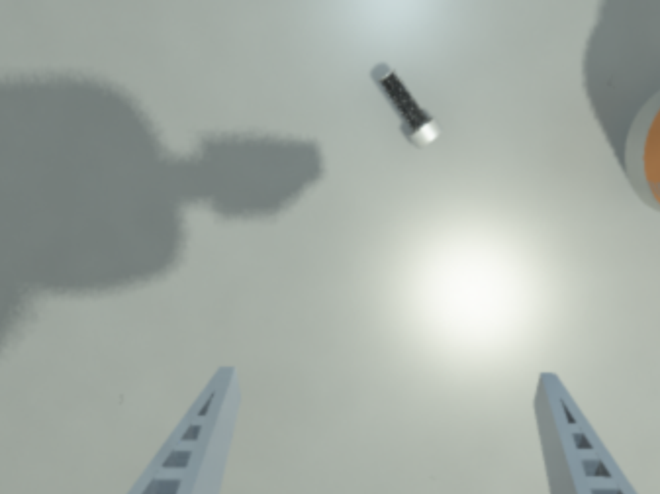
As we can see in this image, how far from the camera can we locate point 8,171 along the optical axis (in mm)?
243

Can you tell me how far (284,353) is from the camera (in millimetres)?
260

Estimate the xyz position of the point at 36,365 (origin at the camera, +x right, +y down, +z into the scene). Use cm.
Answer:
(-11.6, 4.8, 25.6)

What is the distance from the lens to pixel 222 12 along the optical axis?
0.235 metres

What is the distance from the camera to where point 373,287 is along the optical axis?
0.256m

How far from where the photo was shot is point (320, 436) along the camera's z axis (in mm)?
267

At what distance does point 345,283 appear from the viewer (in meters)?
0.255

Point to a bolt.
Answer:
(412,112)

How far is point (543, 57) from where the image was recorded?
0.242 m

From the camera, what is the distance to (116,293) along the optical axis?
0.252m
